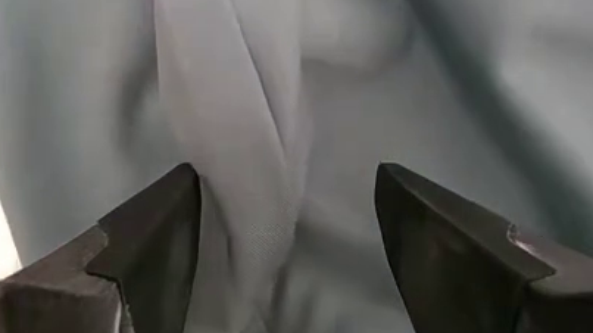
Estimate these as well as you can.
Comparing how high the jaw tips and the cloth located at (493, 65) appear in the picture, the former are lower.
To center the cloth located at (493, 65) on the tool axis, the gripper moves 60 mm to the right and 20 mm up.
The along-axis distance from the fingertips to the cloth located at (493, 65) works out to 33 mm.
